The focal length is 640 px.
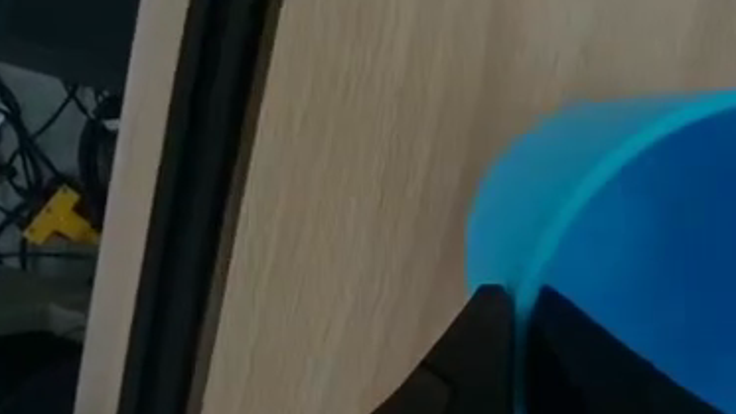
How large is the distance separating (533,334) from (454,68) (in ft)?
0.376

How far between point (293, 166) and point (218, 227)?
0.039 meters

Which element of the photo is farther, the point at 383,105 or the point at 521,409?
the point at 383,105

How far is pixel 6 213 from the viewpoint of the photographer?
110.9 centimetres

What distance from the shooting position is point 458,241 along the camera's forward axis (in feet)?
0.639

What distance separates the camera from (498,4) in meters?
0.179

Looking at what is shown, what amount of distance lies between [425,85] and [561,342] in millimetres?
119

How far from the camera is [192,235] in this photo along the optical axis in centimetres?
22.1

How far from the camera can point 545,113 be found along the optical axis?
18.4cm

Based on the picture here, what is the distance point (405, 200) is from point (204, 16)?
0.086m

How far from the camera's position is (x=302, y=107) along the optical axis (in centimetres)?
19.1

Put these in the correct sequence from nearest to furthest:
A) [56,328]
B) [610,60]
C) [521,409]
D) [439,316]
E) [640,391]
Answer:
[640,391] < [521,409] < [610,60] < [439,316] < [56,328]

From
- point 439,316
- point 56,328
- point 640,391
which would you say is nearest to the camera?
point 640,391

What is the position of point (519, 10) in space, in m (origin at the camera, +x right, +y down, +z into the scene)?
(0.044, -0.056, 0.179)

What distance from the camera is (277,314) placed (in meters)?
0.205

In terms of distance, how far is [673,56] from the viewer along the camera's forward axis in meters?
0.176

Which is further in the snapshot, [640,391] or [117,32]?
[117,32]

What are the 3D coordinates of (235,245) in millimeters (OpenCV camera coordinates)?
(-39, 12, 202)

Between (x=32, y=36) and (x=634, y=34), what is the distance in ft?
1.857

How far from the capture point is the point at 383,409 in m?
0.065

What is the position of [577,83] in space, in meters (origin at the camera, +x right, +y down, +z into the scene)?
(0.061, -0.036, 0.181)

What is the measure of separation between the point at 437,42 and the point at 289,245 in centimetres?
7.5

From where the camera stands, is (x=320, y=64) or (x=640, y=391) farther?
(x=320, y=64)
